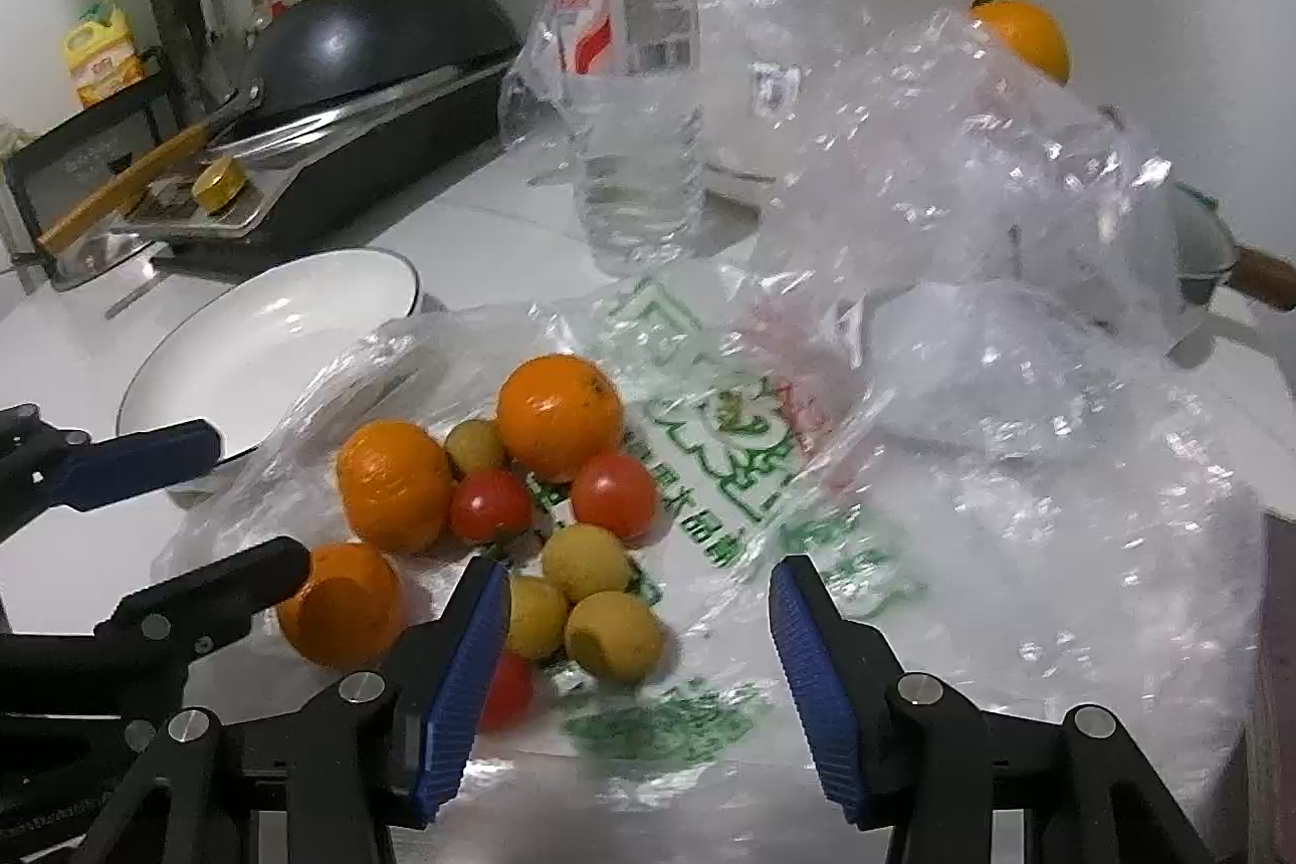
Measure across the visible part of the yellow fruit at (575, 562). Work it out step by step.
True span ≈ 2.5 cm
Edge pixels: (543, 569), (627, 551)
Span in pixels = √((627 - 543)² + (569 - 551)²) = 86 px
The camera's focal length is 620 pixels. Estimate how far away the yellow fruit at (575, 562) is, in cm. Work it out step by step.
Depth = focal length · true span / span in pixels = 620 · 2.5 / 86 = 18.0 cm
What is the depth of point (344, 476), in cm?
18.2
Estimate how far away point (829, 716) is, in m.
0.08
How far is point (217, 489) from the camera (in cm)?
20.7
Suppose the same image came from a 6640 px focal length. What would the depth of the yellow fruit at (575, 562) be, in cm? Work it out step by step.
Depth = focal length · true span / span in pixels = 6640 · 2.5 / 86 = 193.0 cm
